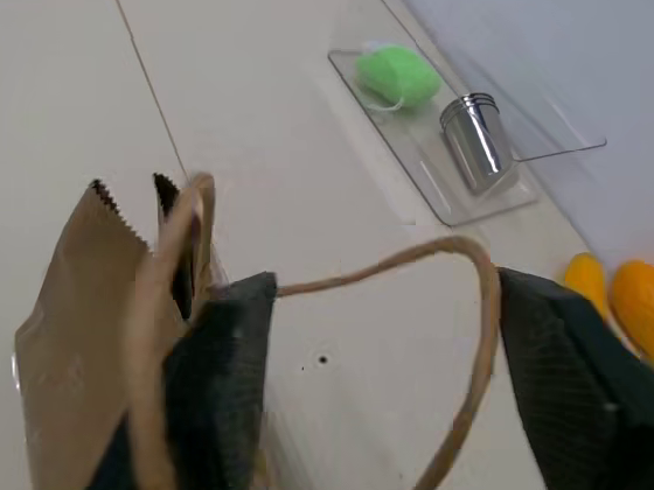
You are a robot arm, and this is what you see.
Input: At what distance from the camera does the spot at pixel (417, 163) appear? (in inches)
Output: It's roughly 18.1in from the lens.
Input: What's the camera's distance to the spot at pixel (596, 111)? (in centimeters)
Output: 47.5cm.
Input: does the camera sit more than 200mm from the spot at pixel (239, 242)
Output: yep
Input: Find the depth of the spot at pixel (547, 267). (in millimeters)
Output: 466mm or so.
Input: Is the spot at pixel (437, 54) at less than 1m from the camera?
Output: yep
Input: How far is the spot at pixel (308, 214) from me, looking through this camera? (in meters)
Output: Roughly 0.373m.
